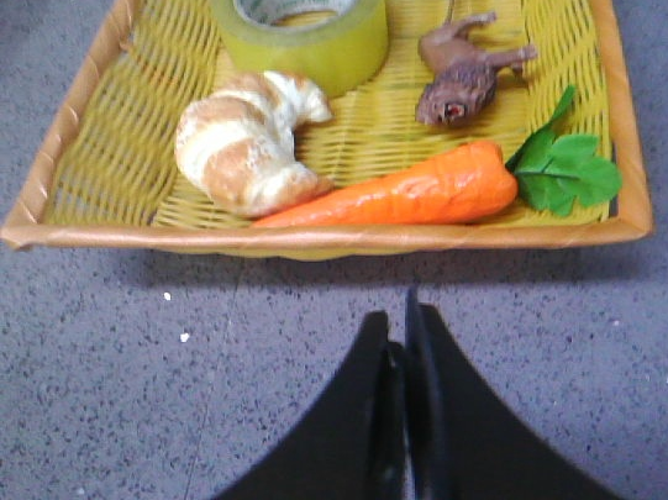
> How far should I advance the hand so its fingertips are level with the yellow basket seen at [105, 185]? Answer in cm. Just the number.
20.1
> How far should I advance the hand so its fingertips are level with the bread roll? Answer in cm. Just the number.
20.6
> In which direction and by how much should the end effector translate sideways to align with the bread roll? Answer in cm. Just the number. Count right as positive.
-8.5
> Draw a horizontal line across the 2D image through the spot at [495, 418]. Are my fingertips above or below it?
above
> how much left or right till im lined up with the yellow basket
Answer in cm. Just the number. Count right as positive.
-15.3
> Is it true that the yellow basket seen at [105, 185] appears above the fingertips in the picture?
yes
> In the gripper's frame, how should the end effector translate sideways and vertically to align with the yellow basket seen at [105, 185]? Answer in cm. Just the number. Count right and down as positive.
-15.3, 3.9
